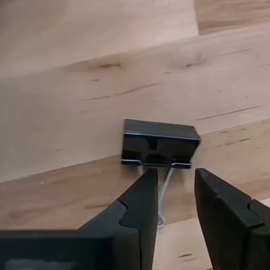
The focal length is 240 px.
The black binder clip near 160,142 sideways from the fingers: how far? Roughly is fine. Reply in plain English.
Answer:
9 mm to the left to line up with the black binder clip near 160,142.
